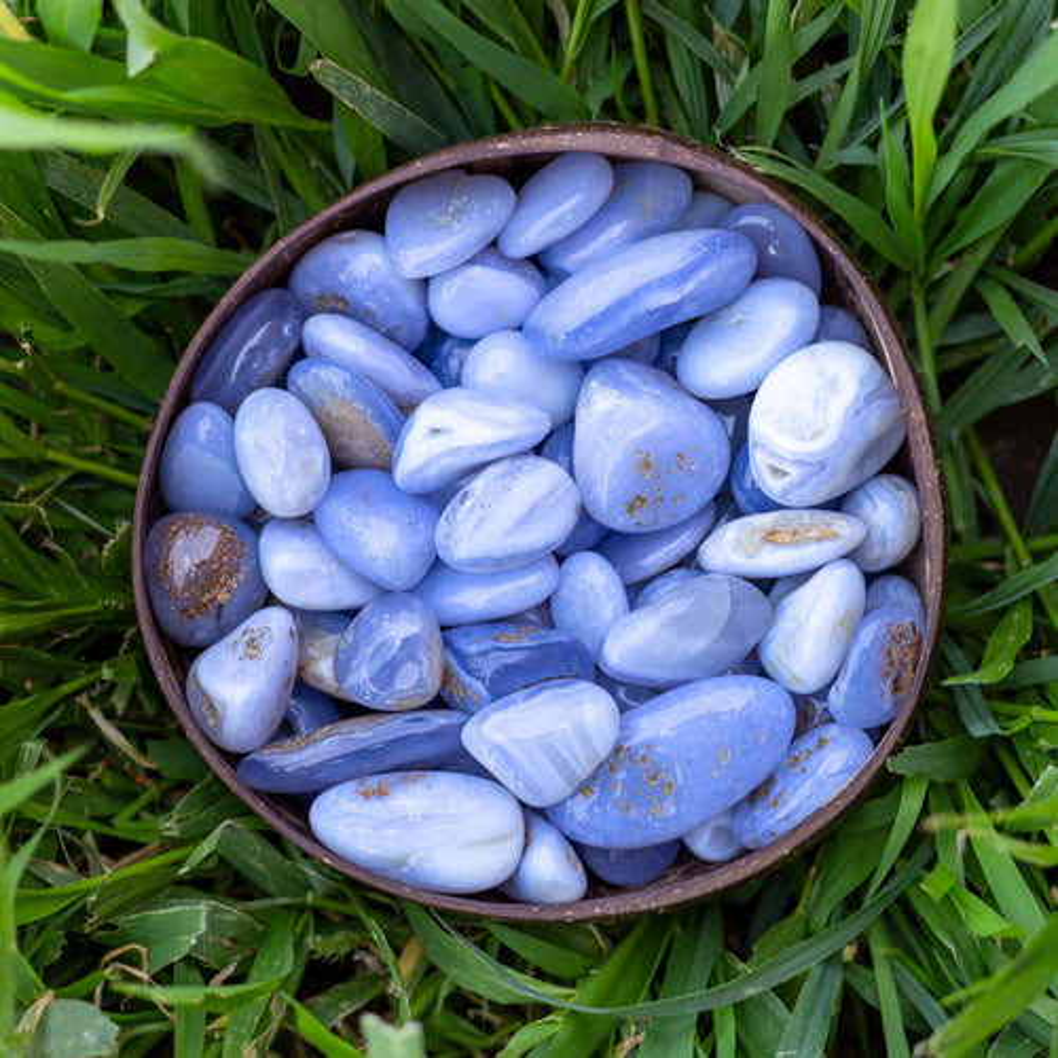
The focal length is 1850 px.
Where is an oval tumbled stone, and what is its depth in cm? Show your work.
Position in the image: (424, 828)
Endpoints: (309, 813), (523, 841)
Apparent size = √((523 - 309)² + (841 - 813)²) = 216 px
Actual size ≈ 3.4 cm
Depth = focal length × actual size / apparent size = 1850 × 3.4 / 216 = 29.1 cm
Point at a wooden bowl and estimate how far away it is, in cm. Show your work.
Position in the image: (515, 168)
Endpoints: (508, 917), (616, 130)
Apparent size = √((616 - 508)² + (917 - 130)²) = 794 px
Actual size ≈ 12.4 cm
Depth = focal length × actual size / apparent size = 1850 × 12.4 / 794 = 28.9 cm
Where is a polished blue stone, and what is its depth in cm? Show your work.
Position in the image: (680, 762)
Endpoints: (566, 834), (788, 695)
Apparent size = √((788 - 566)² + (834 - 695)²) = 262 px
Actual size ≈ 4.1 cm
Depth = focal length × actual size / apparent size = 1850 × 4.1 / 262 = 29.0 cm
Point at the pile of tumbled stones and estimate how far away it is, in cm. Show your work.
Position in the image: (546, 534)
Endpoints: (153, 597), (902, 477)
Apparent size = √((902 - 153)² + (597 - 477)²) = 759 px
Actual size ≈ 12.1 cm
Depth = focal length × actual size / apparent size = 1850 × 12.1 / 759 = 29.5 cm
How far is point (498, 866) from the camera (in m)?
0.289
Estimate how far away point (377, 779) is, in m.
0.293
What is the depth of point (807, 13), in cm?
30.2
